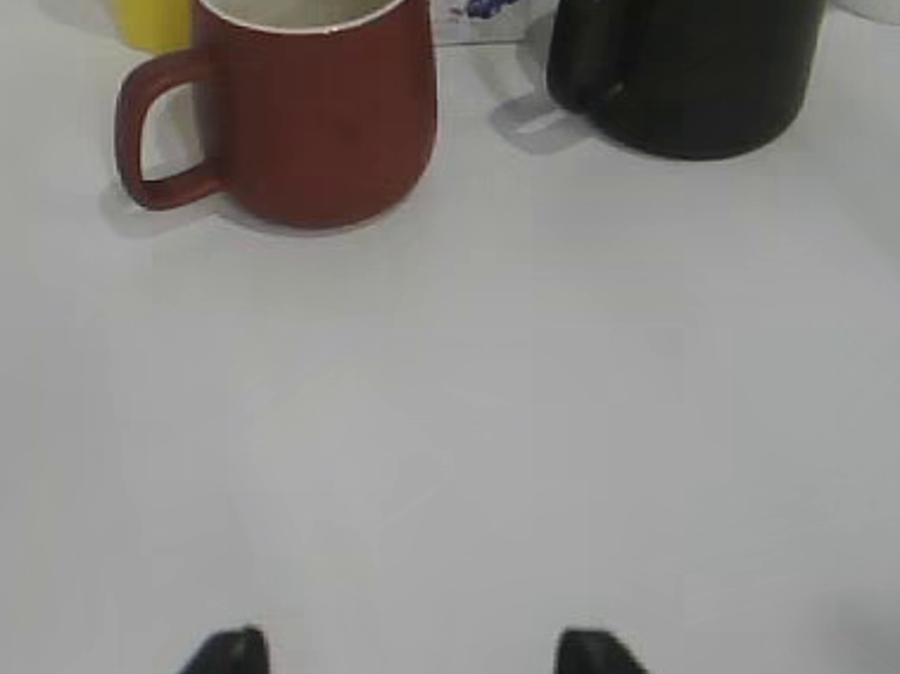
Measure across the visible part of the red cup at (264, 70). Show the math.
Real span ≈ 10.4 cm
Endpoints: (131, 70), (435, 70)
Apparent span = 435 − 131 = 304 px
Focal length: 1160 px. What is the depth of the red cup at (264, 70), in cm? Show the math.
Distance from the camera = focal length × real span ÷ apparent span = 1160 × 10.4 ÷ 304 = 39.7 cm
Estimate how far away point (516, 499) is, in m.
0.345
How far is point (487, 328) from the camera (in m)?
0.392
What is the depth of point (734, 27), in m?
0.410
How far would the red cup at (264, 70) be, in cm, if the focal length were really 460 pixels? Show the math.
Distance from the camera = focal length × real span ÷ apparent span = 460 × 10.4 ÷ 304 = 15.7 cm
